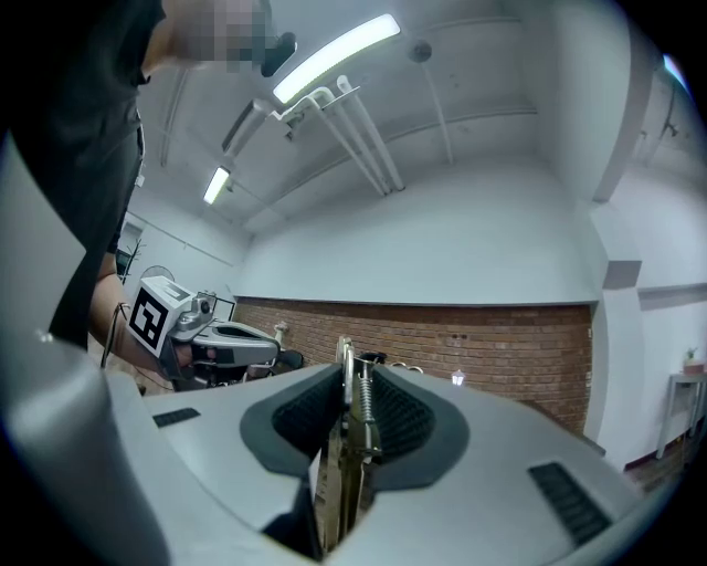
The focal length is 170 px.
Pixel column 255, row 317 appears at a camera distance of 282.1 cm.
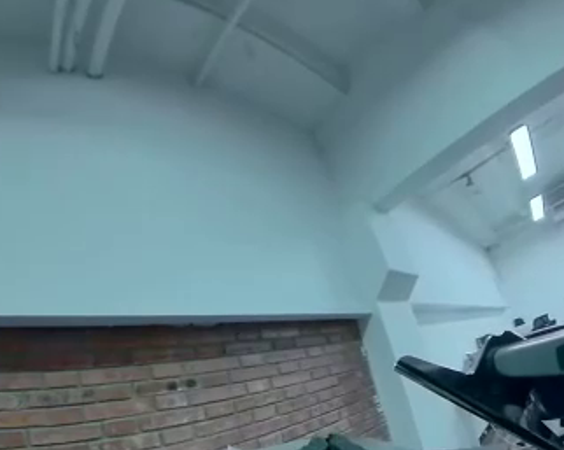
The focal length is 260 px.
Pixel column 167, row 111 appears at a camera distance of 152.5 cm.
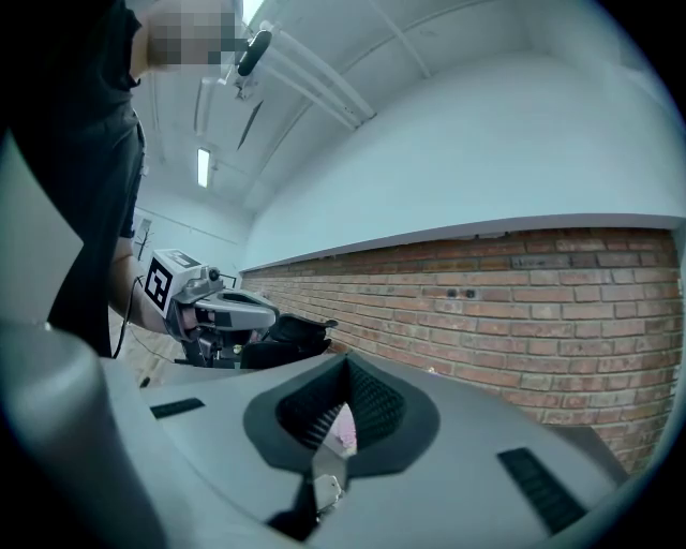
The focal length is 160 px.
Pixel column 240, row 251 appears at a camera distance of 389.3 cm.
